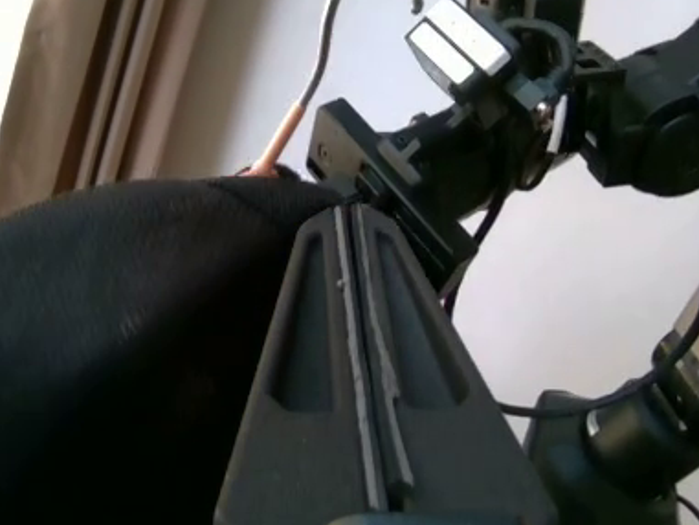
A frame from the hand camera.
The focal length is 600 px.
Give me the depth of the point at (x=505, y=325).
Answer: approx. 128.5cm
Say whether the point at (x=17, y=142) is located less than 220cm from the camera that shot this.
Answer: yes
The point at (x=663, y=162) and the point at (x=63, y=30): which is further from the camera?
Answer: the point at (x=63, y=30)
